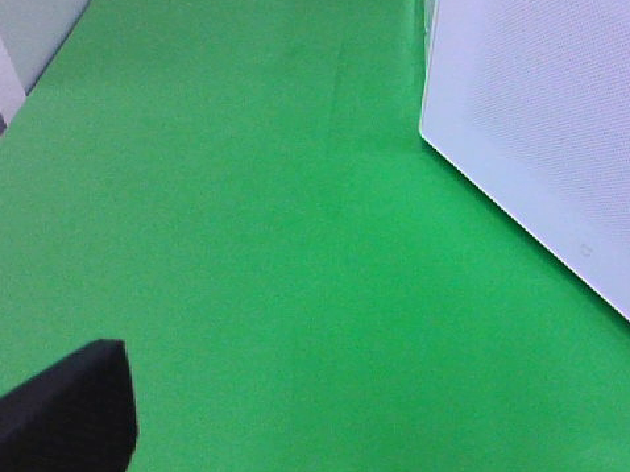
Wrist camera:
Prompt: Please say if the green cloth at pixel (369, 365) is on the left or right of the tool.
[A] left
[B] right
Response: A

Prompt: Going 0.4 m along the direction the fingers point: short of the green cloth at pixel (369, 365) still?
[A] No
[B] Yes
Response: A

